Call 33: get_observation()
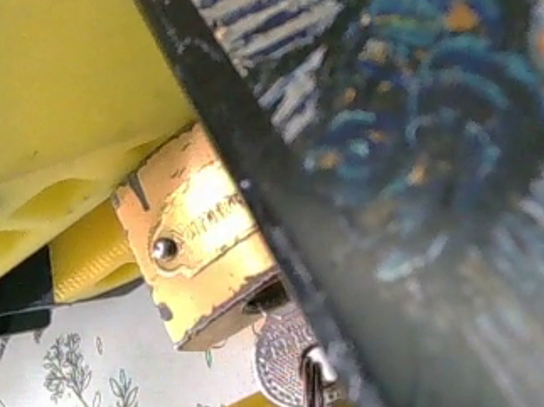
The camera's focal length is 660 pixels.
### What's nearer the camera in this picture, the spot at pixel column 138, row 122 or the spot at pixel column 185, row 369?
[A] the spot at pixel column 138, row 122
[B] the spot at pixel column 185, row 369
[A]

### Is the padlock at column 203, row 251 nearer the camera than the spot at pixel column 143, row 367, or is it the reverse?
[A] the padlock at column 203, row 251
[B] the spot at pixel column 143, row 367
[A]

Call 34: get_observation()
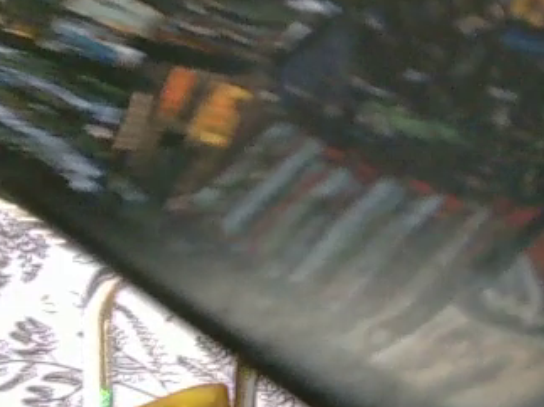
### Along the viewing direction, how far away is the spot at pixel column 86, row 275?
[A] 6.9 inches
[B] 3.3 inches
[A]

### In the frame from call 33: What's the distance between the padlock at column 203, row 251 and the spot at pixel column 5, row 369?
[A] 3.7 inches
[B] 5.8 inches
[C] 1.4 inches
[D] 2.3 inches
[B]

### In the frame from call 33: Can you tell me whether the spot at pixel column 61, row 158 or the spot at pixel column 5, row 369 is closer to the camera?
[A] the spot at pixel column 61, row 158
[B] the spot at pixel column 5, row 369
[A]

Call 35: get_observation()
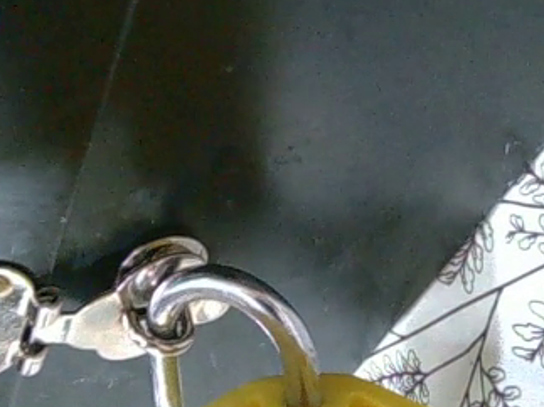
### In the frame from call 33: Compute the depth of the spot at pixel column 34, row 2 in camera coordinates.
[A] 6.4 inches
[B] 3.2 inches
[B]

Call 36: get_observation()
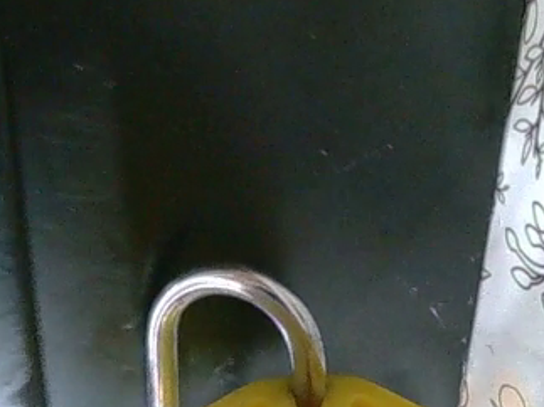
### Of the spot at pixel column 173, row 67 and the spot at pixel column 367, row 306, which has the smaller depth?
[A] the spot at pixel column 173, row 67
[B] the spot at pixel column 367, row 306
[A]

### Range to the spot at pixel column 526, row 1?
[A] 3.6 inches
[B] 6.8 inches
[A]

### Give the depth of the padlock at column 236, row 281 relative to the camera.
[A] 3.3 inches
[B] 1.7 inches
[A]

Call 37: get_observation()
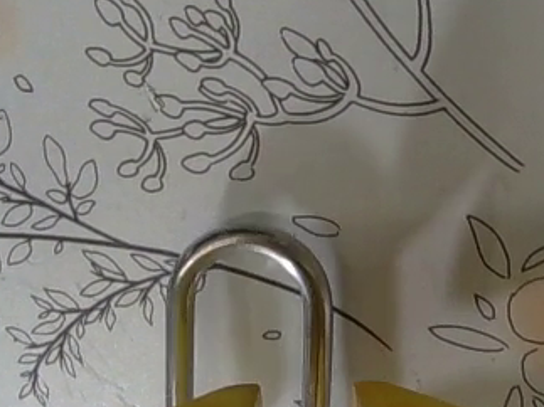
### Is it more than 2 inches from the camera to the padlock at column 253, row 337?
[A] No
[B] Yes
[B]

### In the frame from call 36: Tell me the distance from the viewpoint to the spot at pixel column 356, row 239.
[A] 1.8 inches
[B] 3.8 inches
[B]

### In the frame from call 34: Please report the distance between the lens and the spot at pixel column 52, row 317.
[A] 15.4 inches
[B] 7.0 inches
[B]

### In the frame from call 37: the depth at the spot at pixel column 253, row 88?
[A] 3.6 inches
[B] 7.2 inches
[A]

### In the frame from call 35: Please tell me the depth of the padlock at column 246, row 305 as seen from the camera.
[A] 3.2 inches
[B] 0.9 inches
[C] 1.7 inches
[A]

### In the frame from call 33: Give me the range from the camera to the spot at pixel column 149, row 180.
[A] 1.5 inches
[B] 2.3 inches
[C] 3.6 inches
[C]

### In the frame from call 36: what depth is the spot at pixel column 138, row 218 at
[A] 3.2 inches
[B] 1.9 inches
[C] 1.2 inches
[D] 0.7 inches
[A]

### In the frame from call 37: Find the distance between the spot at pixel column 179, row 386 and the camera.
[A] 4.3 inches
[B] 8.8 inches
[A]

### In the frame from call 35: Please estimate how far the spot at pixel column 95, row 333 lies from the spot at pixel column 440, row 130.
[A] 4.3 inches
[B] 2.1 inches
[B]

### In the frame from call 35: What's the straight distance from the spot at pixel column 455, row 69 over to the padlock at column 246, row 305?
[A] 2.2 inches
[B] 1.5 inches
[B]

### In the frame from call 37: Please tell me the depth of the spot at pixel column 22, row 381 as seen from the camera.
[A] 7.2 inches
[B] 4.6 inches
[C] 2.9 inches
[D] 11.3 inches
[B]

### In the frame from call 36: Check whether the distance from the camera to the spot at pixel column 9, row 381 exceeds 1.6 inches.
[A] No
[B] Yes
[B]

